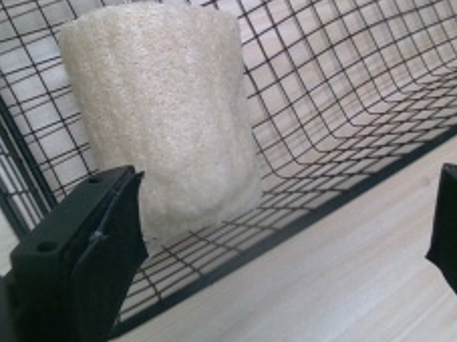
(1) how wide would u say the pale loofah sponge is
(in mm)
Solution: 54
